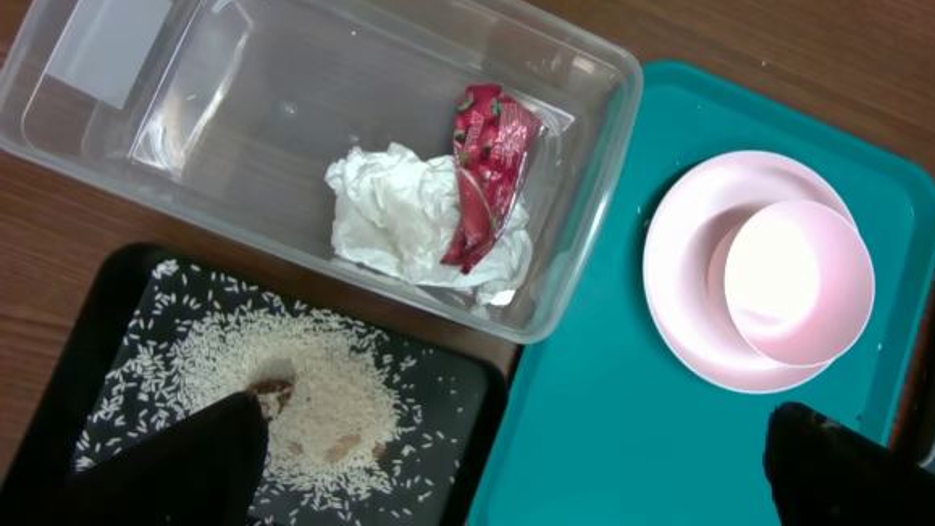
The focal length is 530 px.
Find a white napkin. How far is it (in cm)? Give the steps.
Pixel: (396, 189)
Edges: (408, 283), (446, 156)
Apparent size = sqrt((446 - 408)^2 + (283 - 156)^2) = 133 px
Physical size ≈ 8.9 cm
Depth = focal length * physical size / apparent size = 530 * 8.9 / 133 = 35.5 cm
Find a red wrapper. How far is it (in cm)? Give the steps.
Pixel: (496, 125)
Edges: (448, 264), (507, 97)
Apparent size = sqrt((507 - 448)^2 + (264 - 97)^2) = 177 px
Physical size ≈ 12.2 cm
Depth = focal length * physical size / apparent size = 530 * 12.2 / 177 = 36.5 cm
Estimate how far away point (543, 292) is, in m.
0.375
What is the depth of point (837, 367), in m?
0.428
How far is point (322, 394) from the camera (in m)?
0.366
